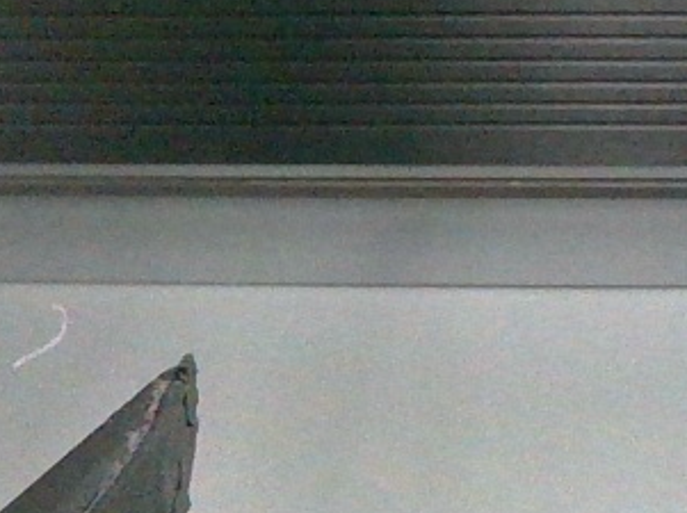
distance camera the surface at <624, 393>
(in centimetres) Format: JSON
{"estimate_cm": 87.3}

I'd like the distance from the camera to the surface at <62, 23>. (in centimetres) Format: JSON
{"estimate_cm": 87.9}

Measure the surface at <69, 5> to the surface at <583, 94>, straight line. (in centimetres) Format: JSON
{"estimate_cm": 48.2}

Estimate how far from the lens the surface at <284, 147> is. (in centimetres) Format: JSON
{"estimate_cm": 92.6}

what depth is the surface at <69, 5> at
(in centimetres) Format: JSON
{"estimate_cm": 87.1}

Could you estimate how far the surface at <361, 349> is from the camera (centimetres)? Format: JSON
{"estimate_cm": 96.1}

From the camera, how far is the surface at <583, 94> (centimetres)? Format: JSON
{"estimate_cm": 83.0}

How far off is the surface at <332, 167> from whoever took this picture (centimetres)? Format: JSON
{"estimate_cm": 93.4}

